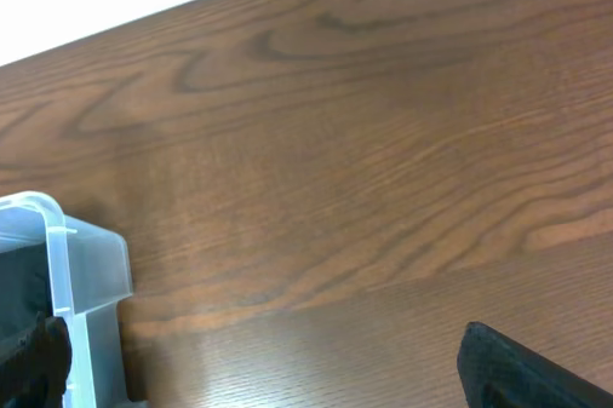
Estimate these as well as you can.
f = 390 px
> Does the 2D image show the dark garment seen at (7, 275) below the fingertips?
No
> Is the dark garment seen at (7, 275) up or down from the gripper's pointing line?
Down
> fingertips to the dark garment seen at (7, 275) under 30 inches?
Yes
